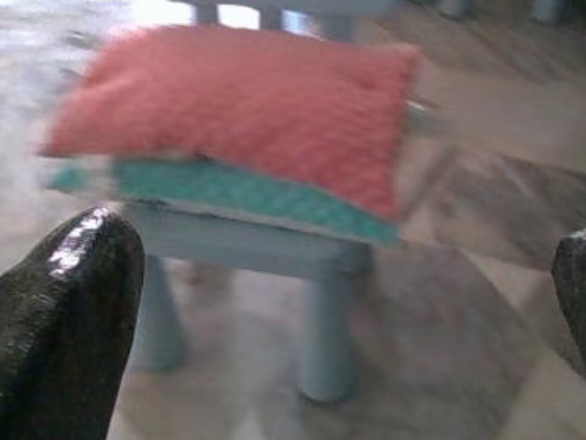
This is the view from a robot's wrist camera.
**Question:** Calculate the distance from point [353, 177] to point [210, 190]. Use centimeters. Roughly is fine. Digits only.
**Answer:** 18

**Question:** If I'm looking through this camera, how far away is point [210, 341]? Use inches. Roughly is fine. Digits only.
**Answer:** 40

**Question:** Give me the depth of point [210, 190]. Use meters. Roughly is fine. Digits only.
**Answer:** 0.76

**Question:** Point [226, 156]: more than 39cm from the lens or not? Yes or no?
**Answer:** yes

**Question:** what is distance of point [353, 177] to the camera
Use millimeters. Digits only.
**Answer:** 679

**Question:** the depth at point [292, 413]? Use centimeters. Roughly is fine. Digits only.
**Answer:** 92

